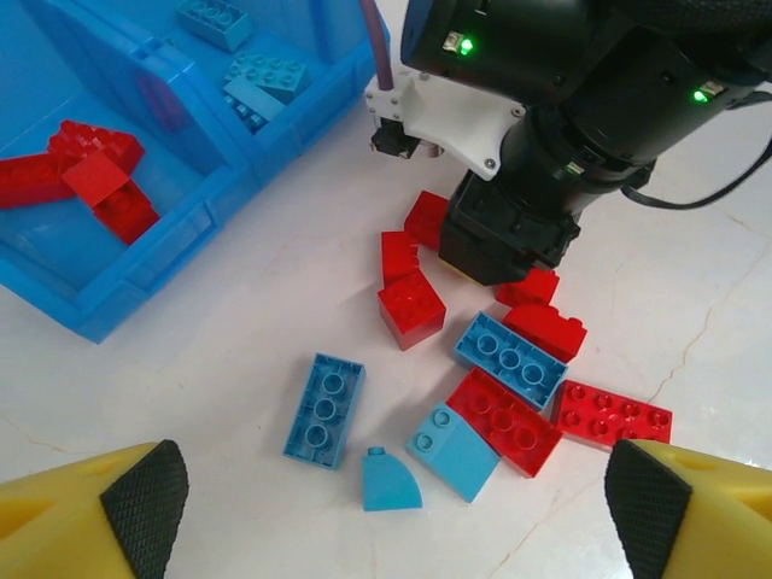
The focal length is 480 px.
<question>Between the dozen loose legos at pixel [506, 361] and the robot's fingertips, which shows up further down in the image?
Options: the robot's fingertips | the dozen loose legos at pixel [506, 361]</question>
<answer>the robot's fingertips</answer>
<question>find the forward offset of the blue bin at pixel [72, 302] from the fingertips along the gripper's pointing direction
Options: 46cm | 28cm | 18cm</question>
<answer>18cm</answer>
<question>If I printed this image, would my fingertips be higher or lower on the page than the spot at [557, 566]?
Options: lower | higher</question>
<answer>higher</answer>
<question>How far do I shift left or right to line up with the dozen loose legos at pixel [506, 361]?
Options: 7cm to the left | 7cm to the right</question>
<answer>7cm to the right</answer>
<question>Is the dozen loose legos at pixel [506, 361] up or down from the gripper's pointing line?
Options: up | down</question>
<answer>down</answer>
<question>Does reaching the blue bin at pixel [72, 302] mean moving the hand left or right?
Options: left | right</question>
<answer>left</answer>
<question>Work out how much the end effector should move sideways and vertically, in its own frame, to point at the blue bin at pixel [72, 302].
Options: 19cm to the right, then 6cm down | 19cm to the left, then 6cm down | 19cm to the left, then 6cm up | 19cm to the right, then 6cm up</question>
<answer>19cm to the left, then 6cm down</answer>
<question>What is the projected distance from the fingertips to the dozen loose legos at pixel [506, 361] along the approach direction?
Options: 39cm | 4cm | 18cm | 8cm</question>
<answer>18cm</answer>
